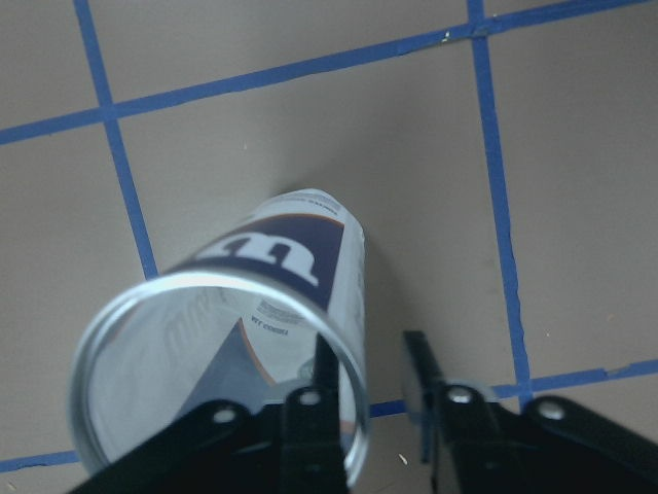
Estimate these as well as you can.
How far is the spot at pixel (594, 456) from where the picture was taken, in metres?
0.091 metres
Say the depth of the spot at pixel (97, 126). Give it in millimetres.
315 millimetres
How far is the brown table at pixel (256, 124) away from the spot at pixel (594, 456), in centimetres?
26.7 centimetres
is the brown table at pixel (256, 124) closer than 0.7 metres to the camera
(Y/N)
Y
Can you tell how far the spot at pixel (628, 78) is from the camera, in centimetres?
29.0 centimetres
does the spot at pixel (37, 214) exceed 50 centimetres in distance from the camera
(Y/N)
N
